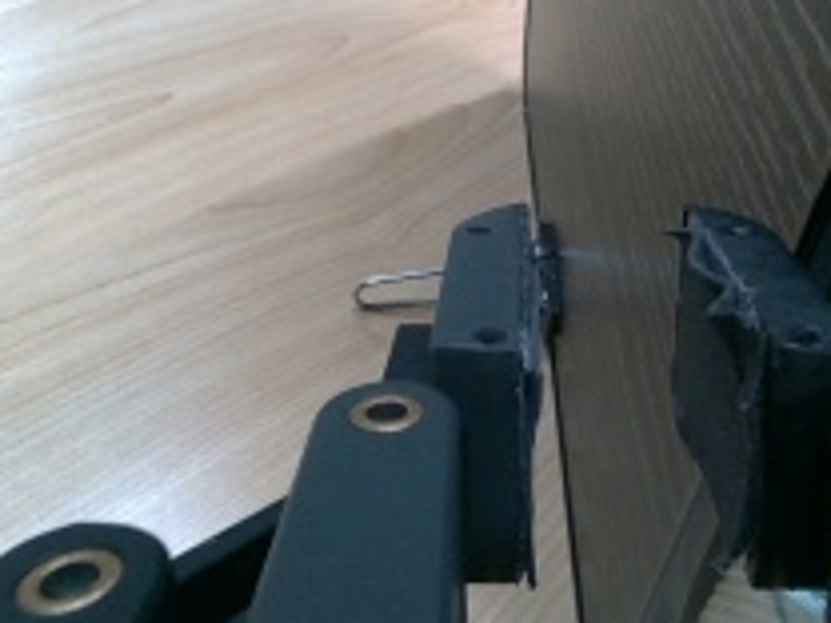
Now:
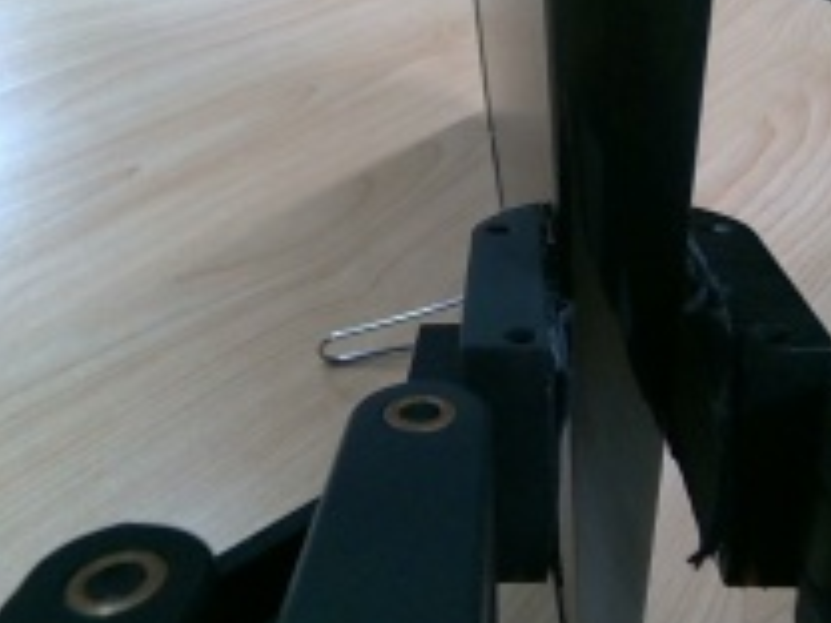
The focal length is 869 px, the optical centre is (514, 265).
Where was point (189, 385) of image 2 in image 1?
[225, 315]
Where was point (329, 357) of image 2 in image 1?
[363, 302]
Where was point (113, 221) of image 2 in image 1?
[147, 145]
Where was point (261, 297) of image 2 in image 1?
[295, 237]
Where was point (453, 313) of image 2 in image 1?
hidden
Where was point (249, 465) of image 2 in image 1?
[285, 399]
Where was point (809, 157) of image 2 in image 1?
hidden
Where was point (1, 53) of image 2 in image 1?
out of view
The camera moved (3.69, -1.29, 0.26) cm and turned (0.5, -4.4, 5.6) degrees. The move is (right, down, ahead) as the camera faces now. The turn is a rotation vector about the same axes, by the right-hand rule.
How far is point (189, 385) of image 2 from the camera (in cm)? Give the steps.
In image 1: (225, 315)
Lens distortion: small
Without the rotation = (225, 315) rotated by (-0.5, 4.4, -5.6) degrees = (304, 346)
Parallax in x = 304 - 189 = 115 px
Pixels from centre = 304 - 514 = -210 px
Depth = (focal length * move right - pixels from centre * move ahead) / parallax = (869 * 3.69 - (-210) * 0.26) / 115 = (3206.61 - (-54.6)) / 115 = 3261.21 / 115 = 28.4 cm
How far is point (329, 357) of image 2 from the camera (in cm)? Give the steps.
In image 1: (363, 302)
Lens distortion: small
Without the rotation = (363, 302) rotated by (-0.5, 4.4, -5.6) degrees = (435, 320)
Parallax in x = 435 - 329 = 106 px
Pixels from centre = 435 - 514 = -79 px
Depth = (focal length * move right - pixels from centre * move ahead) / parallax = (869 * 3.69 - (-79) * 0.26) / 106 = (3206.61 - (-20.54)) / 106 = 3227.15 / 106 = 30.4 cm
